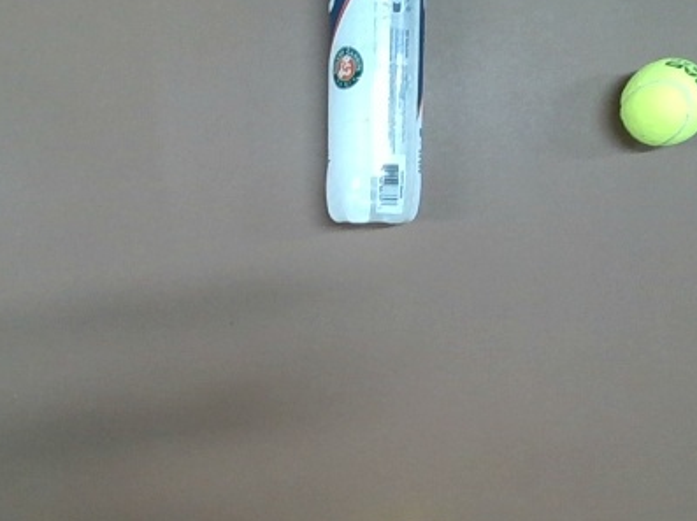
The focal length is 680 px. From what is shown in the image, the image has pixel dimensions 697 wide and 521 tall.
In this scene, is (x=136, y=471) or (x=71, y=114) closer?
(x=71, y=114)

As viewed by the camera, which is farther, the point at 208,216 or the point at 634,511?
the point at 634,511

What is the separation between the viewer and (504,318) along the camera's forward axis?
608 millimetres

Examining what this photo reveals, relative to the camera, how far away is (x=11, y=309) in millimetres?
590

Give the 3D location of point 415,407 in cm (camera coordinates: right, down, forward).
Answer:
(6.0, 13.5, 61.4)

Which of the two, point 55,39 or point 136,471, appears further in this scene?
point 136,471

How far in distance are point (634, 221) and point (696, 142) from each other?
0.082 meters

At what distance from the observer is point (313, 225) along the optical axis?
59.3 cm

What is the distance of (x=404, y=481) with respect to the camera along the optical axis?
0.622 metres

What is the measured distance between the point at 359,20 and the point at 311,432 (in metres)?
0.350

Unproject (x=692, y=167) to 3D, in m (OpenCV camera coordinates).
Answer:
(0.294, -0.079, 0.598)

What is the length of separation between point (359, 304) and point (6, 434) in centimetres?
34.7

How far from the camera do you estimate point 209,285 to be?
1.951ft

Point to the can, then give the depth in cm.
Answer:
(376, 76), 51.3 cm

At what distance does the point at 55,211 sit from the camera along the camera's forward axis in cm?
58.2

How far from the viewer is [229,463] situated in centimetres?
61.4

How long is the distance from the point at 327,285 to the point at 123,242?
7.12 inches

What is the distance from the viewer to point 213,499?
2.024ft
